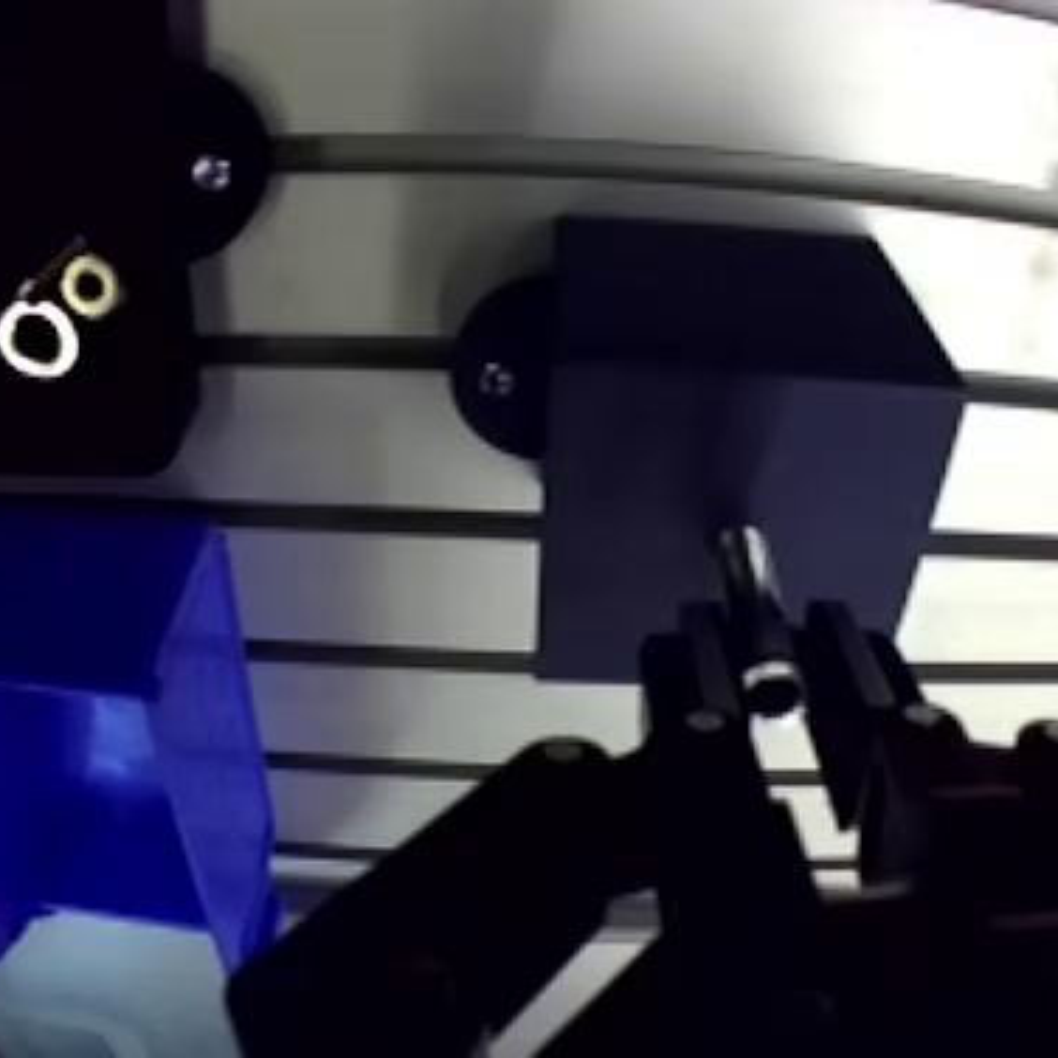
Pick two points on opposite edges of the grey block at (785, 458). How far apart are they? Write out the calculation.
Real size ≈ 7.2 cm
Endpoints: (548, 446), (947, 467)
Size in the image = sqrt((947 - 548)^2 + (467 - 446)^2) = 400 px
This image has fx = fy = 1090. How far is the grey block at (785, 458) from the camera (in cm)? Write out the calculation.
Distance = focal length * real size / size in the image = 1090 * 7.2 / 400 = 19.6 cm
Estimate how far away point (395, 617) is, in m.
0.30
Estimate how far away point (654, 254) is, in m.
0.22
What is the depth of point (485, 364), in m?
0.24
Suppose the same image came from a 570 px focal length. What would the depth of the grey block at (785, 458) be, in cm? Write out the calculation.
Distance = focal length * real size / size in the image = 570 * 7.2 / 400 = 10.3 cm
